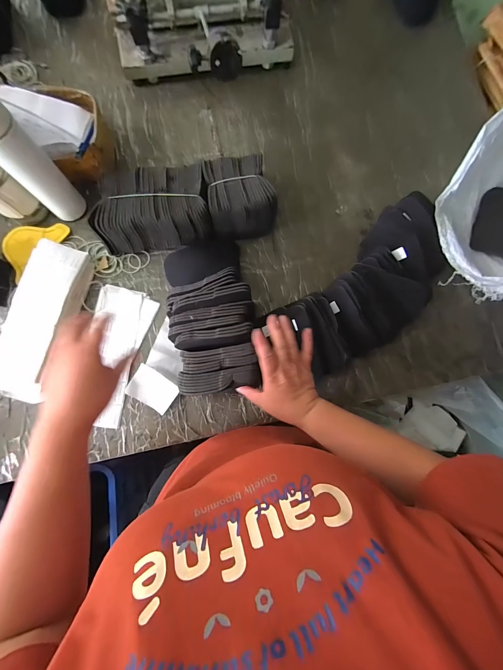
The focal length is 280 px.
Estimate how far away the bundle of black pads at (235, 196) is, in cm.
54.8
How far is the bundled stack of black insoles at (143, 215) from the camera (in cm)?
53.8
